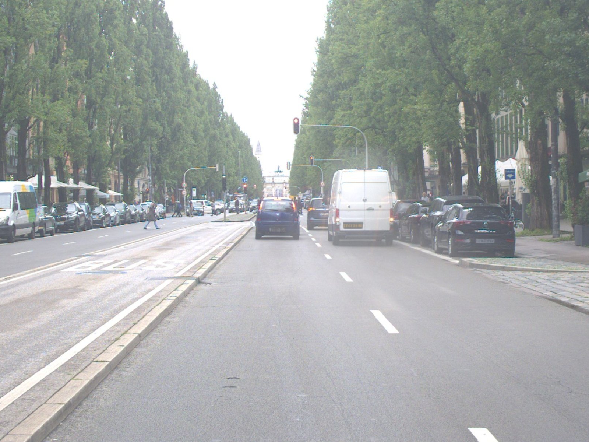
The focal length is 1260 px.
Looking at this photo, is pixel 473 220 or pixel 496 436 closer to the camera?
pixel 496 436

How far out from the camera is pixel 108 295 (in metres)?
18.4

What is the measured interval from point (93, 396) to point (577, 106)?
34.0m

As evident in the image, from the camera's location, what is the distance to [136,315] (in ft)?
49.9

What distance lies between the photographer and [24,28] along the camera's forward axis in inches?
2724

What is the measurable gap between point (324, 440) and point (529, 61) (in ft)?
100

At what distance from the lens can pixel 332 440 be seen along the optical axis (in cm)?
806

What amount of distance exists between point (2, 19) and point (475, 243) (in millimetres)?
35554

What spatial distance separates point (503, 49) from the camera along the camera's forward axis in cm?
3715

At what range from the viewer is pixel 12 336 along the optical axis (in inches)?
513

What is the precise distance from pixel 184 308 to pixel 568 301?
19.1ft

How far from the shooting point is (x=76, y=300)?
17.6 metres

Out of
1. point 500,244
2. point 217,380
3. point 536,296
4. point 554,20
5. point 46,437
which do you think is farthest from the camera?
point 554,20

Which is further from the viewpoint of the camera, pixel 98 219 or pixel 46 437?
pixel 98 219

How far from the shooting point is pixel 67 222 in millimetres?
67271

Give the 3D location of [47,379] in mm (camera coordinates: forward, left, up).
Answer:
(9938, 1947, -1243)

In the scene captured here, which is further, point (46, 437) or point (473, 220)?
point (473, 220)

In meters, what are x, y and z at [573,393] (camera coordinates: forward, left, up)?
(9.93, -2.19, -1.35)

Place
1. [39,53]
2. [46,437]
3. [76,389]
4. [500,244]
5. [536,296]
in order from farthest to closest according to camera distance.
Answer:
[39,53] → [500,244] → [536,296] → [76,389] → [46,437]

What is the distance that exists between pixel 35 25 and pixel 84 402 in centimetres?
6220

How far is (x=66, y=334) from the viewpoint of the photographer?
13.3 meters

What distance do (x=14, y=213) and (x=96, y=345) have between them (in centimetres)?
4000

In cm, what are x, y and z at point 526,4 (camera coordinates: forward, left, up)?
(4092, -755, 696)
